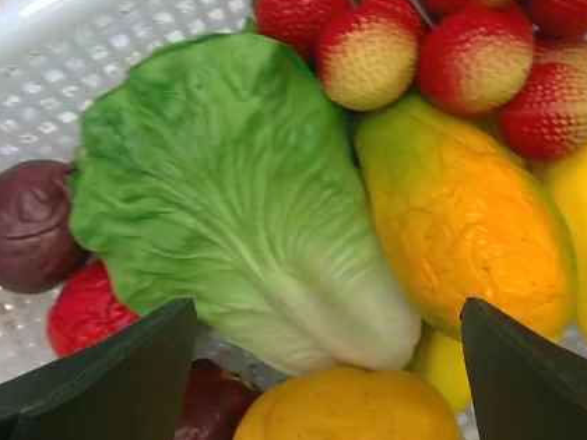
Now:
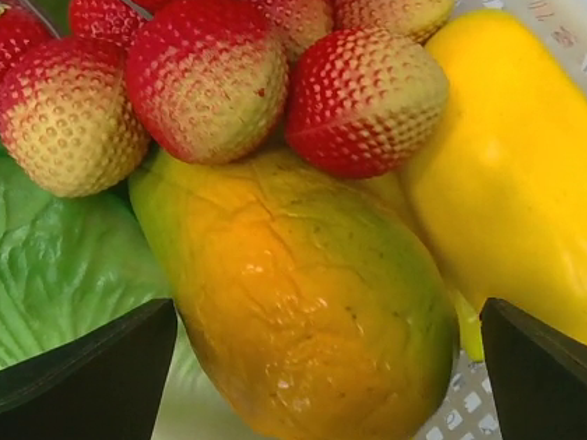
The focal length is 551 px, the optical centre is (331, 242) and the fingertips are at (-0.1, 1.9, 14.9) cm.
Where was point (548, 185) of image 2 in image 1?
out of view
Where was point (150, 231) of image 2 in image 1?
[382, 151]
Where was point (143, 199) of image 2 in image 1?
[383, 126]
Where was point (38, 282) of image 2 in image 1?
[292, 158]
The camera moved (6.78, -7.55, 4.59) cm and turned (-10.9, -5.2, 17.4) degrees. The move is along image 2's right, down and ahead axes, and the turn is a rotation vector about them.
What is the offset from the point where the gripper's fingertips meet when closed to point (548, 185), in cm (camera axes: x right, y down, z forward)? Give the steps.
Match in image 1: out of view, so can't triangulate
Depth ~ 14.1 cm
Right of the camera = (x - centre x) * depth / focal length = (548 - 331) * 14.1 / 551 = 5.6 cm
Down from the camera = (y - centre y) * depth / focal length = (185 - 242) * 14.1 / 551 = -1.5 cm
Offset = (right, down, depth) - fingertips = (5.6, -1.5, 14.1) - (-0.1, 1.9, 14.9) = (5.7, -3.4, -0.8) cm
Would closing now pinch that exact spot? no
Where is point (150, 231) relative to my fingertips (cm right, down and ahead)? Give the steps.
Match in image 1: (382, 151)
Lens distortion: small
With the camera's turn undone = (382, 151) rotated by (10.9, 5.2, -17.4) degrees = (388, 18)
Shift in x = 388 - 150 = 238 px
Pixels from centre = 388 - 331 = 57 px
Depth = (focal length * move right - pixels from centre * move ahead) / shift = (551 * 6.78 - 57 * 4.59) / 238 = (3735.78 - 261.63) / 238 = 3474.15 / 238 = 14.6 cm
Right of the camera = (x - centre x) * depth / focal length = (150 - 331) * 14.6 / 551 = -4.8 cm
Down from the camera = (y - centre y) * depth / focal length = (231 - 242) * 14.6 / 551 = -0.3 cm
Offset = (right, down, depth) - fingertips = (-4.8, -0.3, 14.6) - (-0.1, 1.9, 14.9) = (-4.7, -2.2, -0.3) cm
Would closing now pinch that exact spot? maybe
